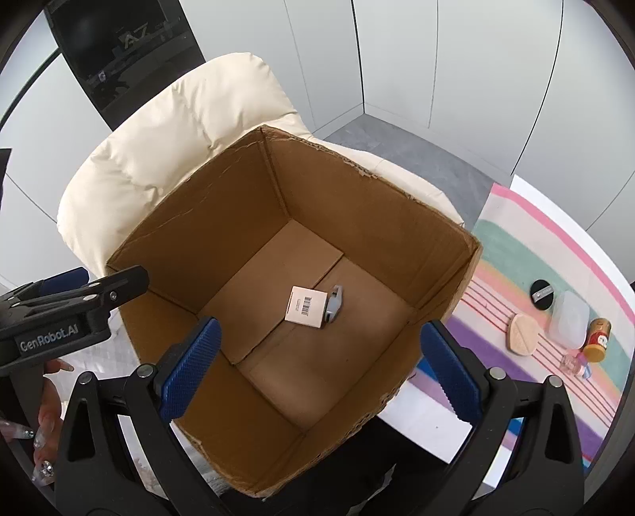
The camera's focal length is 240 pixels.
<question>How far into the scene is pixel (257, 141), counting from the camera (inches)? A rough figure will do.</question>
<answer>The camera is 12 inches from pixel (257, 141).</answer>
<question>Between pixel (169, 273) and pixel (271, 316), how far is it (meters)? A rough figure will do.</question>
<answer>The distance is about 0.18 meters.</answer>
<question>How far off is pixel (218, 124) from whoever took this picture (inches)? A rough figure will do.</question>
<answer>I'd say 15 inches.</answer>
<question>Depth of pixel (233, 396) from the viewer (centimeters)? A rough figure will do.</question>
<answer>The depth is 25 centimeters.</answer>
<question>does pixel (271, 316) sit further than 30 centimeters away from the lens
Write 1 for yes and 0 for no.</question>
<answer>1</answer>
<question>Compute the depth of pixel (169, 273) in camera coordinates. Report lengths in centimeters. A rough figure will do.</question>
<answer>Approximately 31 centimeters.</answer>
